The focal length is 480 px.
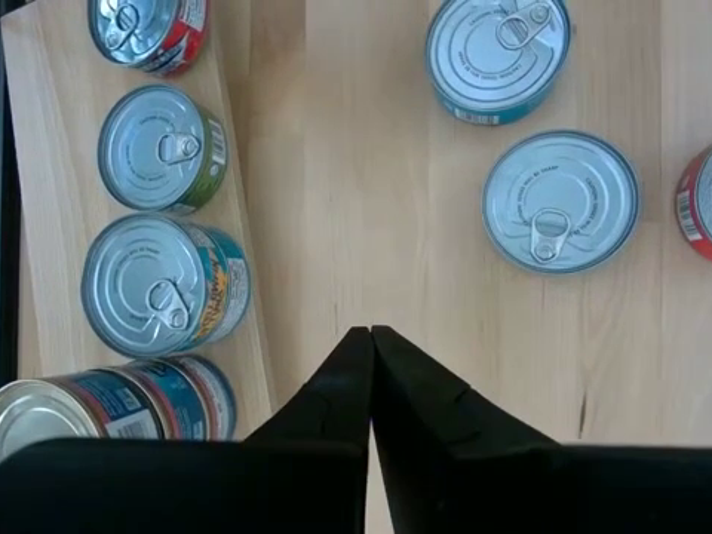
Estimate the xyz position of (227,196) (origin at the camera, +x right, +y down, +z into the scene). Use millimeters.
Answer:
(-90, -49, 331)

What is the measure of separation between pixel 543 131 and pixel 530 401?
0.563ft

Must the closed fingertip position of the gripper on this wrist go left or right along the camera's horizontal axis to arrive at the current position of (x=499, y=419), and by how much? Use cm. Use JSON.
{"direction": "right", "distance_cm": 1.8}

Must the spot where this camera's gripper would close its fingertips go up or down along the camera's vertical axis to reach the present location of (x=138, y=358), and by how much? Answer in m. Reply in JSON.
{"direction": "down", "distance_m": 0.035}

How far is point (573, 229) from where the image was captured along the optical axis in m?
0.293

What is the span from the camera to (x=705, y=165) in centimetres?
27.3

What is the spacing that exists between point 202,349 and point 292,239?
10.5 centimetres

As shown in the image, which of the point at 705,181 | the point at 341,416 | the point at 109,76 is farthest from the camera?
the point at 109,76

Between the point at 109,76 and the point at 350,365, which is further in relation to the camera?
the point at 109,76

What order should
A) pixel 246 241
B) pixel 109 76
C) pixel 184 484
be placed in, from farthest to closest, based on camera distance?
pixel 109 76
pixel 246 241
pixel 184 484

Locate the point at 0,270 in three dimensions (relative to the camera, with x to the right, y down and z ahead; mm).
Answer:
(-321, 3, 408)

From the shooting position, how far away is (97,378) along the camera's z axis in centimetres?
23.6

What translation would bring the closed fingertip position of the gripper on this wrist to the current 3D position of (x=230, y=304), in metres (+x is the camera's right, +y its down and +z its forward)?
(-0.082, 0.004, 0.190)

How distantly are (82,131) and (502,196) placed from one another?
0.317m

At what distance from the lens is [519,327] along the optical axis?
0.326m

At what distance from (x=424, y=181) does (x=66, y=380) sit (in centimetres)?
25.2

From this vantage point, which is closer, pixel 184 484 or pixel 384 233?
pixel 184 484

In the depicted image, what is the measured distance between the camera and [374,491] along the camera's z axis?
345 millimetres

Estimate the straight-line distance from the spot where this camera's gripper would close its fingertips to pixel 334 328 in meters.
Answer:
0.248

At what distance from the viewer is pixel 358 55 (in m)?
0.357

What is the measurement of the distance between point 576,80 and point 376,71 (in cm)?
13.4

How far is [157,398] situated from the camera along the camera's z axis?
0.828 ft

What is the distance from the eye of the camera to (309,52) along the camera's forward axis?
14.43 inches

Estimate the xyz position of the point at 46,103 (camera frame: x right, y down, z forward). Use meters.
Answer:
(-0.252, -0.134, 0.372)

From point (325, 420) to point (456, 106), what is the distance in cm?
28.5

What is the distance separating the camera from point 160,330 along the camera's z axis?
26.8cm

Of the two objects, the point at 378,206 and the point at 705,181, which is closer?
the point at 705,181
